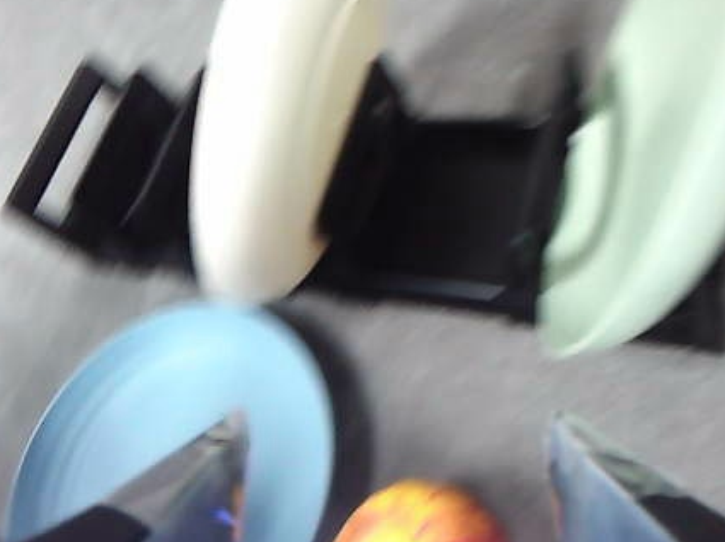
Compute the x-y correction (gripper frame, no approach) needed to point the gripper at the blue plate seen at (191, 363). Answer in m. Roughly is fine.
left: 0.12 m and down: 0.13 m

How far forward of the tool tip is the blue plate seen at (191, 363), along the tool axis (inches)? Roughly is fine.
11 in

